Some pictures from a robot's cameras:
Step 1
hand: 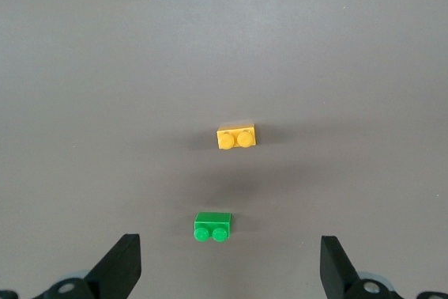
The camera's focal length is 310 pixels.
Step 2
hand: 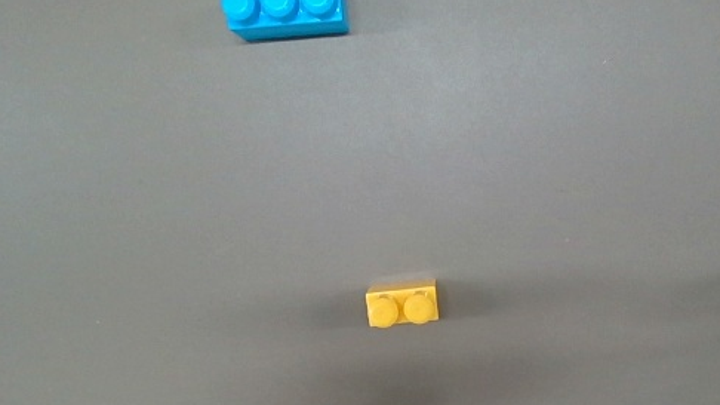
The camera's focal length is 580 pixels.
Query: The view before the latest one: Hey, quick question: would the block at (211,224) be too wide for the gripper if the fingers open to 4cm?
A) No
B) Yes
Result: B
